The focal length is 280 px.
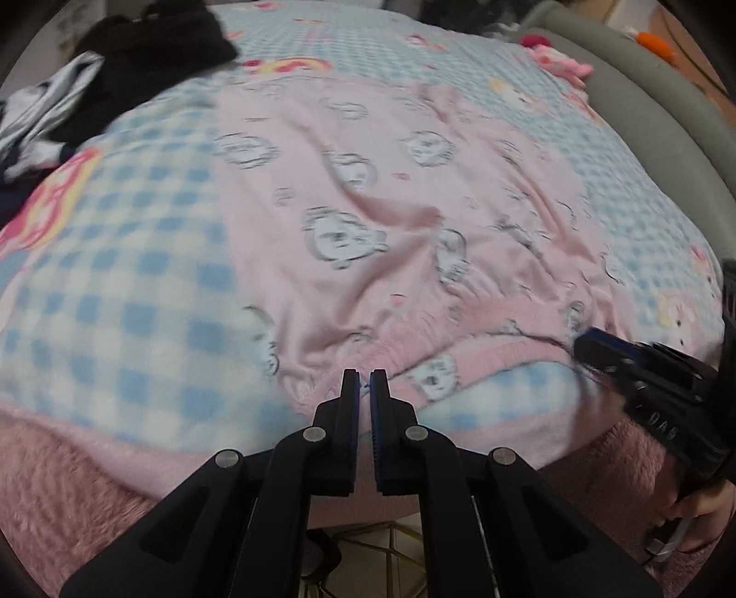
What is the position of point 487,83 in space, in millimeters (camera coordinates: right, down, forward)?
(270, -475, 421)

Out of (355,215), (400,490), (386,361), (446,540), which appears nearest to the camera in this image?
(446,540)

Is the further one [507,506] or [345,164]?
[345,164]

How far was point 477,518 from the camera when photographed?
0.150ft

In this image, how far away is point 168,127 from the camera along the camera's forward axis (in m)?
0.155

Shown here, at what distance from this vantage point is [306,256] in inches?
5.14

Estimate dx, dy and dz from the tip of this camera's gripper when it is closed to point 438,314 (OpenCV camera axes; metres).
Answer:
(0.038, -0.030, 0.006)

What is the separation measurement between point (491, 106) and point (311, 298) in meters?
0.468

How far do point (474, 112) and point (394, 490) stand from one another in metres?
0.413

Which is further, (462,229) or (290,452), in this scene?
(462,229)

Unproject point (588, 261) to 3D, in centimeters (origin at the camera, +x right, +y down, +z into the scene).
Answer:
(20.5, -4.0, 19.2)

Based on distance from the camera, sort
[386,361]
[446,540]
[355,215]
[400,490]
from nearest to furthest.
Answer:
[446,540] → [400,490] → [386,361] → [355,215]

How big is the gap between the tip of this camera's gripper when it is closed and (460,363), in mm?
49

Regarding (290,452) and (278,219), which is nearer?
(290,452)

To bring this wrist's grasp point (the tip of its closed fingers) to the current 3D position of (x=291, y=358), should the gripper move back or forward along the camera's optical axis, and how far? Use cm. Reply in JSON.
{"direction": "back", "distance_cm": 2.0}

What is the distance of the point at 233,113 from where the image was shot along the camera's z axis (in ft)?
0.560

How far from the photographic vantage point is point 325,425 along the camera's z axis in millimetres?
85

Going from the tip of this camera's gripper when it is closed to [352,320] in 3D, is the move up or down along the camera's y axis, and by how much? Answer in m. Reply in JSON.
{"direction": "up", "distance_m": 0.028}

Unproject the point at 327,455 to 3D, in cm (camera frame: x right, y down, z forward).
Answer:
(-1.0, 4.3, 7.3)

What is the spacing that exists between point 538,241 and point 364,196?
0.453ft

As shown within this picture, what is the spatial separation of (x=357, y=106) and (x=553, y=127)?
1.456 ft

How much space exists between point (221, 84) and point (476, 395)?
14.09 inches

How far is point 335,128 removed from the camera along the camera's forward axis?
0.601 ft

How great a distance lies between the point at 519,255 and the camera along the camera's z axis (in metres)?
0.169

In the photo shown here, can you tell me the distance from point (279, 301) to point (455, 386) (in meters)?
0.091

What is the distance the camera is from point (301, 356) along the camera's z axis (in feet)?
0.371

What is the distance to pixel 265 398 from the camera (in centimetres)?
10.0
